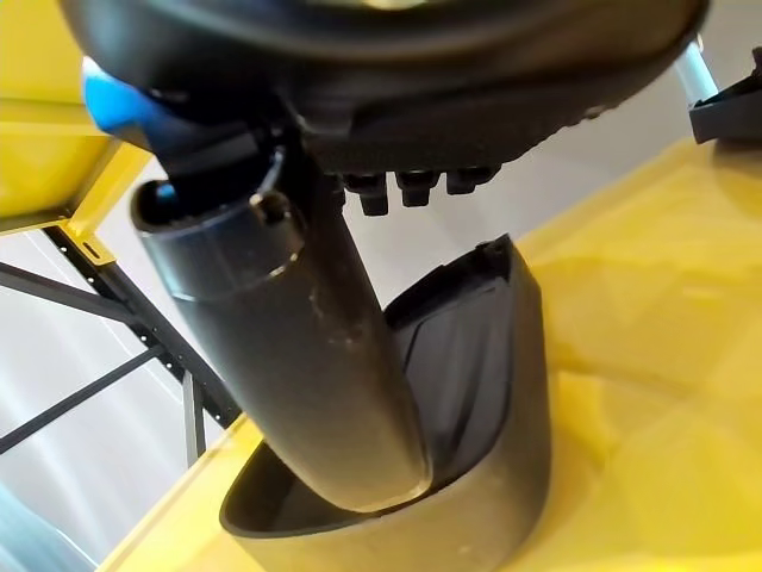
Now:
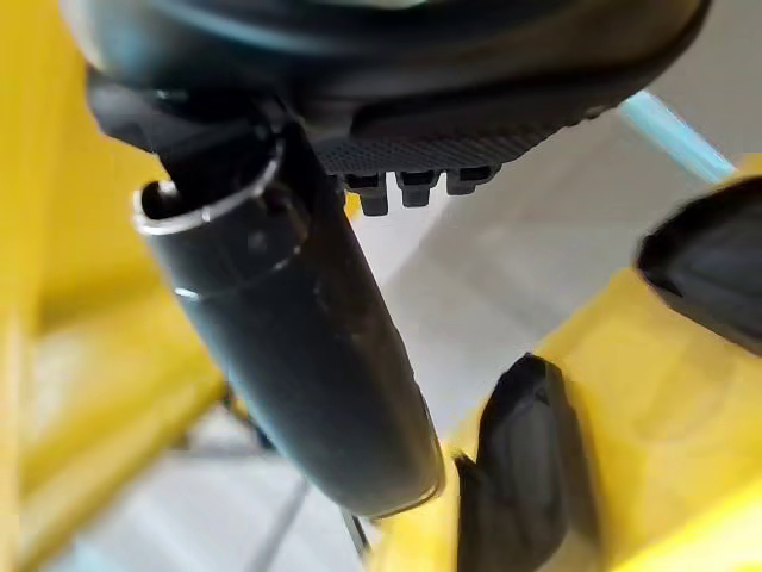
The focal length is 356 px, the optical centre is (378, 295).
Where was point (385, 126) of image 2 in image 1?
on the gripper
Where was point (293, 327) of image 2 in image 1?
on the gripper
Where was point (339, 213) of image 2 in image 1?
on the gripper
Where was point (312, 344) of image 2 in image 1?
on the gripper
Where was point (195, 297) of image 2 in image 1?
on the gripper
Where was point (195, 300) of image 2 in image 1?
on the gripper
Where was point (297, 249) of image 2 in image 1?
on the gripper
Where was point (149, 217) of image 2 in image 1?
on the gripper
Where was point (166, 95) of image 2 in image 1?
on the gripper
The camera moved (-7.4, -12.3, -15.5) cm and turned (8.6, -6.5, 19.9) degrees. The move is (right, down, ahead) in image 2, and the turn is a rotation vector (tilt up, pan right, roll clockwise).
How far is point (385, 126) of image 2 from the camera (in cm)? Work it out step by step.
Match in image 1: it moves with the camera, so can't triangulate
Depth ≈ 6.1 cm
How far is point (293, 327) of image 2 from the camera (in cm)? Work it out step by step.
Match in image 1: it moves with the camera, so can't triangulate
Depth ≈ 6.5 cm
